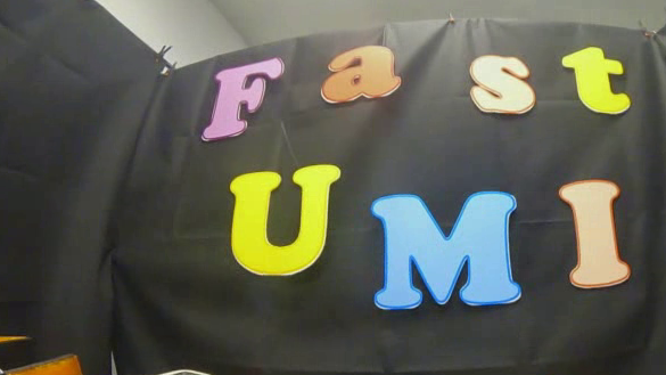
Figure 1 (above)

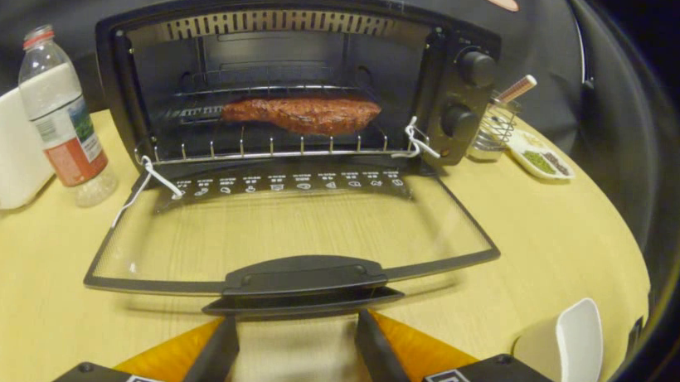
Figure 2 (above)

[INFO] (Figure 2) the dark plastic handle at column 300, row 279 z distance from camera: 14.0 cm
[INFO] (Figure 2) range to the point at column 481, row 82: 20.4 cm
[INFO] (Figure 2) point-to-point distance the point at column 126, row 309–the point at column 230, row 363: 10.7 cm
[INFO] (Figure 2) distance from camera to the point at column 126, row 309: 13.2 cm
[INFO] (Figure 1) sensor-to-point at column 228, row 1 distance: 202.9 cm
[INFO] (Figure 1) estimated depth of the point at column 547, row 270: 67.7 cm
